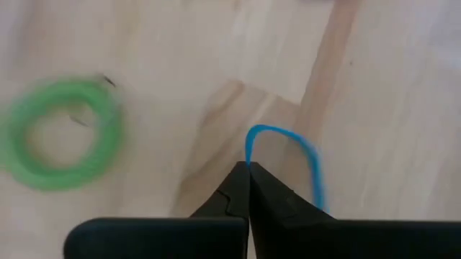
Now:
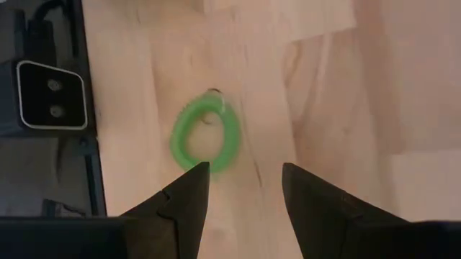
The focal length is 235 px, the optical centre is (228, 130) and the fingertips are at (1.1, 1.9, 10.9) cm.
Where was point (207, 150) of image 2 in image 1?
[59, 153]
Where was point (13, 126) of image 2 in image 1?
out of view
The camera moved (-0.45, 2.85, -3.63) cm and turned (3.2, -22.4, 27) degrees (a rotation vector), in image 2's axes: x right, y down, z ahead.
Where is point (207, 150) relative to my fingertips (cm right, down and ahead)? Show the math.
In image 1: (59, 153)
Lens distortion: small
With the camera's turn undone = (59, 153) rotated by (-3.2, 22.4, -27) degrees = (194, 206)
Disparity in y = 206 - 150 = 56 px
Pixels from centre = 206 - 130 = 76 px
Depth = (focal length * move down - pixels from centre * move ahead) / disparity = (235 * 2.85 - 76 * (-3.63)) / 56 = (669.75 - (-275.88)) / 56 = 945.63 / 56 = 16.9 cm
Right of the camera = (x - centre x) * depth / focal length = (207 - 228) * 16.9 / 235 = -1.5 cm
Down from the camera = (y - centre y) * depth / focal length = (150 - 130) * 16.9 / 235 = 1.4 cm
From the fingertips = (right, down, depth) - fingertips = (-1.5, 1.4, 16.9) - (1.1, 1.9, 10.9) = (-2.6, -0.5, 6.0) cm
Between the fingers? no
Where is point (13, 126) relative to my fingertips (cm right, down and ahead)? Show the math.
In image 1: out of view, so can't triangulate
Depth ~ 13.9 cm
Right of the camera ~ -12.9 cm
Down from the camera ~ -0.3 cm
From the fingertips = (right, down, depth) - fingertips = (-12.9, -0.3, 13.9) - (1.1, 1.9, 10.9) = (-14.0, -2.2, 3.0) cm
Between the fingers? no
